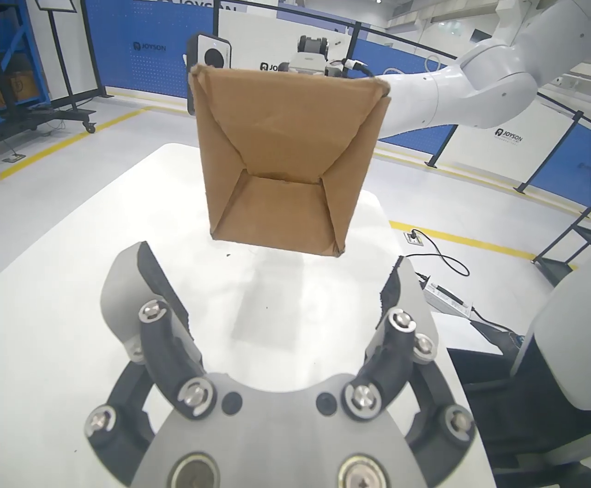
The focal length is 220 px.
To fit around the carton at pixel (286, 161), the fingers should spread 7.9 cm.
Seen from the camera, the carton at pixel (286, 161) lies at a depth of 10.3 cm.
